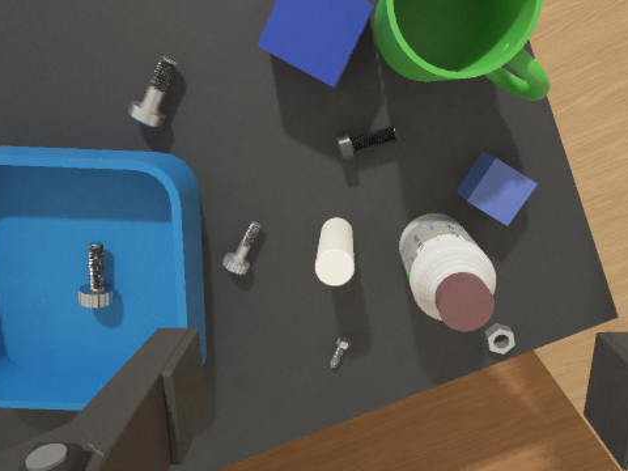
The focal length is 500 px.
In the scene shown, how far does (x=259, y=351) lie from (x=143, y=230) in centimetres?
12.9

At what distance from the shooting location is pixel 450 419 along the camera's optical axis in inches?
34.88

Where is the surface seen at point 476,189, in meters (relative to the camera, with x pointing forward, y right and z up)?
(0.320, 0.107, 0.030)

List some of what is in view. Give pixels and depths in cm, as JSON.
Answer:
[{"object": "bottle", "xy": [448, 272], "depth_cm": 27.6}, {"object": "block", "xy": [496, 189], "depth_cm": 31.9}, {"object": "cylinder", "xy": [335, 253], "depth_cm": 29.3}, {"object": "cube", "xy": [315, 34], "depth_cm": 28.4}, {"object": "bolt", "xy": [363, 141], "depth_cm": 33.3}, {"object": "mug", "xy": [461, 41], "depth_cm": 32.2}]

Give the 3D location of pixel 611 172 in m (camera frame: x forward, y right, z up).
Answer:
(1.221, 0.756, 0.161)

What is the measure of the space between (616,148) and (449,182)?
1093 millimetres

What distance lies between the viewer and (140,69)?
345mm

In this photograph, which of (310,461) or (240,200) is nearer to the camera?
(240,200)

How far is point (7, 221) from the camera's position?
379 millimetres

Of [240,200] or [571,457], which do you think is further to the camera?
[571,457]

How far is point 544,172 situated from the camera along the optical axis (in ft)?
1.136

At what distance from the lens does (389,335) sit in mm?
390

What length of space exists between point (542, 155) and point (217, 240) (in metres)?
0.243

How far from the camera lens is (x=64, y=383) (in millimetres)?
396

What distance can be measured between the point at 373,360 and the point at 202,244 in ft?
0.534

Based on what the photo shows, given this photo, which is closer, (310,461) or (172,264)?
(172,264)

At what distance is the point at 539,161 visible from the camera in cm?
34.5

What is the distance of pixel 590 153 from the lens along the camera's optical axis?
47.71 inches
